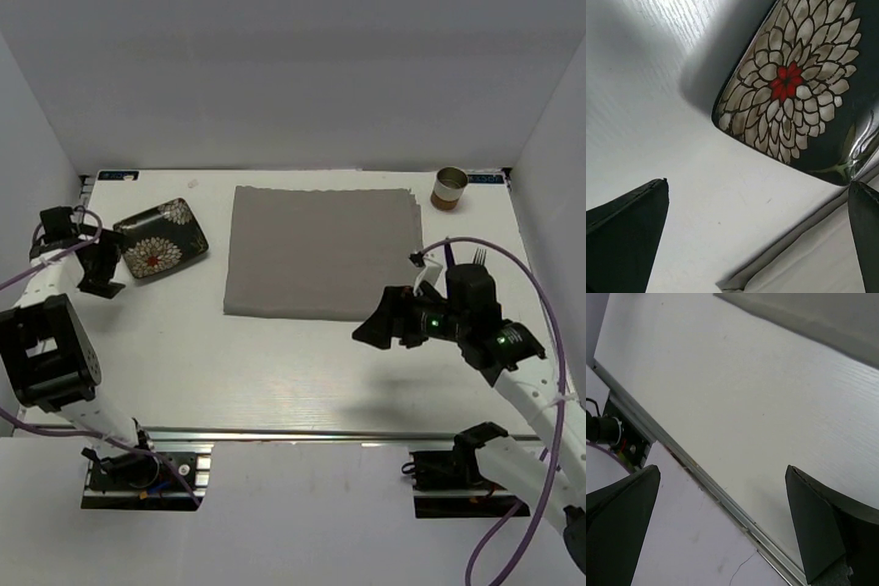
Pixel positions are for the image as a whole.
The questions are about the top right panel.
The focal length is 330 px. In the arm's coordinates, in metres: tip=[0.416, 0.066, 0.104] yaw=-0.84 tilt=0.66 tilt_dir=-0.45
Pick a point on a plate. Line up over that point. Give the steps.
Plate: pixel (841, 57)
Spot straight below the gripper: (679, 109)
Error right in the picture ≈ 0.125 m
Error up in the picture ≈ 0.012 m
Picture right, in the arm's axes = (cos(yaw), sin(yaw)) = (cos(-0.84), sin(-0.84)) = (0.667, -0.745)
Picture up, in the arm's axes = (-sin(yaw), cos(yaw)) = (0.745, 0.667)
Move = error right × picture right + error up × picture up = 0.125 × (0.667, -0.745) + 0.012 × (0.745, 0.667) = (0.092, -0.085) m
New position = tip + move = (0.416, 0.066) + (0.092, -0.085) = (0.508, -0.019) m
Distance to move = √(0.092² + (-0.085)²) = 0.125 m
Lined up to begin with (within 0.02 m)? 0.125 ≥ 0.02, so no
